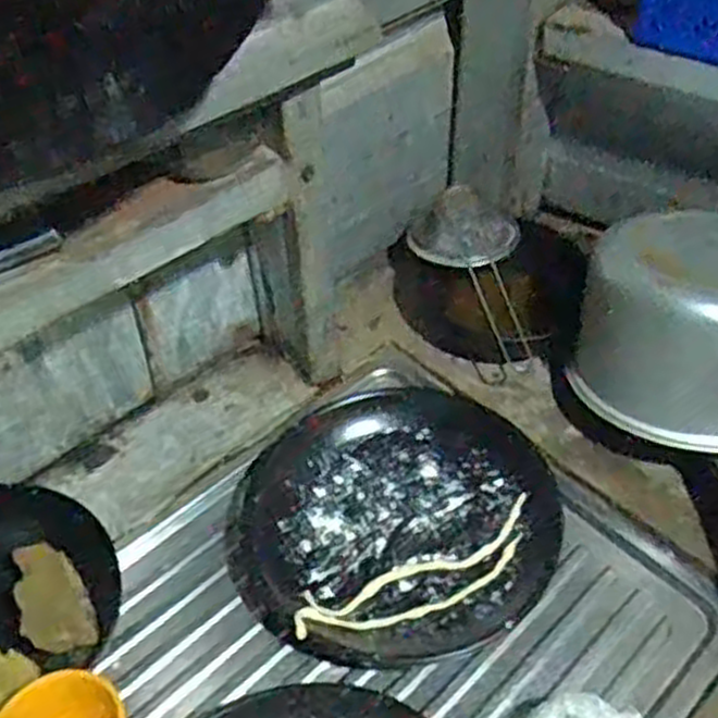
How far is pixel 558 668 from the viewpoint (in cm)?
67.0

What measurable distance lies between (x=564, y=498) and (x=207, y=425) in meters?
0.334

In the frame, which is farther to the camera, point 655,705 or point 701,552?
point 701,552

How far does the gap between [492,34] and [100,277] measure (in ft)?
1.485

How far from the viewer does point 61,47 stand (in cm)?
51.9

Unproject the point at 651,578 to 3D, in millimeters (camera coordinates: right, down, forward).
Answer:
(247, 185, 708)

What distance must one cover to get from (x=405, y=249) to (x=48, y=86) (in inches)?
18.17

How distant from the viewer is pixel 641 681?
0.657 metres

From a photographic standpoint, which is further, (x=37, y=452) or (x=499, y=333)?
(x=499, y=333)

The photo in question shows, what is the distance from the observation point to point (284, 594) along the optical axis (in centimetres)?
70.1

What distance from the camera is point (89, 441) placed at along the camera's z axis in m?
0.799

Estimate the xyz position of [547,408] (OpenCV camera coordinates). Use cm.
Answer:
(18.1, 4.7, 80.9)

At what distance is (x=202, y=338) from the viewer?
0.817 metres

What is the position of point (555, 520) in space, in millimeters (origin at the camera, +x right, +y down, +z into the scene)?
(171, 140, 737)

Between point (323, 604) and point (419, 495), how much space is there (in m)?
0.126

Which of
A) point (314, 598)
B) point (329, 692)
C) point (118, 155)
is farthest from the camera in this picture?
point (314, 598)

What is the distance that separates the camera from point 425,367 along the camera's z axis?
0.858 m

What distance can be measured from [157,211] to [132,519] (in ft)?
0.937

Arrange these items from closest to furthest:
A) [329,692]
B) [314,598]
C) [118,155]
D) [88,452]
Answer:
[118,155], [329,692], [314,598], [88,452]

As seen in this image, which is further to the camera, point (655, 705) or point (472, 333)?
point (472, 333)

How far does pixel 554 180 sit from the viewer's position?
942mm

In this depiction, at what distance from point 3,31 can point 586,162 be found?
60.2 cm

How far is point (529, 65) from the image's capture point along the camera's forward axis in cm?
81.7
